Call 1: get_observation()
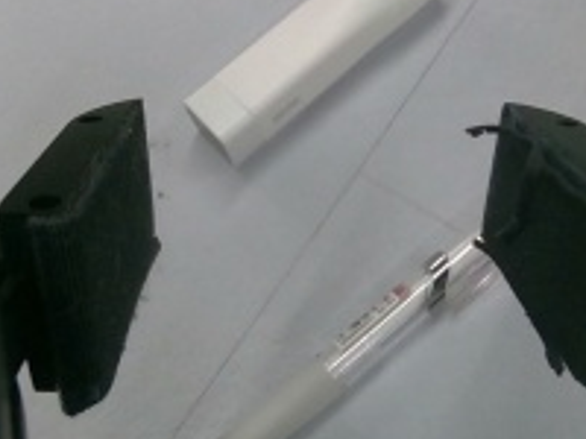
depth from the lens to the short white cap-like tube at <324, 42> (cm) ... 17.9
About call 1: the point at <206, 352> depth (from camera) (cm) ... 17.3
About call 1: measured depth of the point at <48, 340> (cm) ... 8.3
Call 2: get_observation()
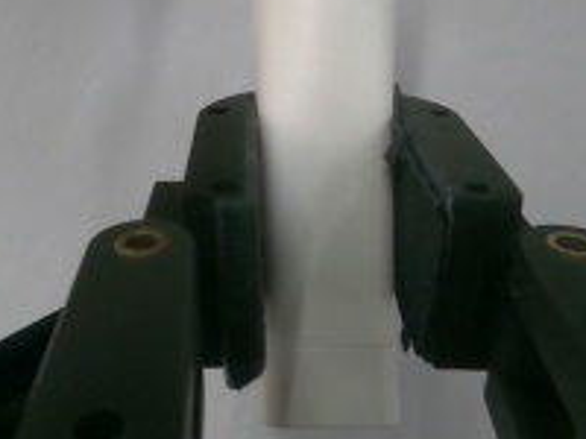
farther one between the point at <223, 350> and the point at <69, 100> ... point at <69, 100>
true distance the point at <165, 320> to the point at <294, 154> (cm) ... 3.3
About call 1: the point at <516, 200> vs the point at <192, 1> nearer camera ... point at <516, 200>
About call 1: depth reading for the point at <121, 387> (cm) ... 17.1
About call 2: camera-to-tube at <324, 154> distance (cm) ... 8.2
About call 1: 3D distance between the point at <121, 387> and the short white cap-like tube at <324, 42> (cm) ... 11.1
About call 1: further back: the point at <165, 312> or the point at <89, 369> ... point at <165, 312>
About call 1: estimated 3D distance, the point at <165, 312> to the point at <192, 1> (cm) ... 10.4
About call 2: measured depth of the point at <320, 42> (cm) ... 8.2
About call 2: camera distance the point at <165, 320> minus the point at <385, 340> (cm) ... -2.5
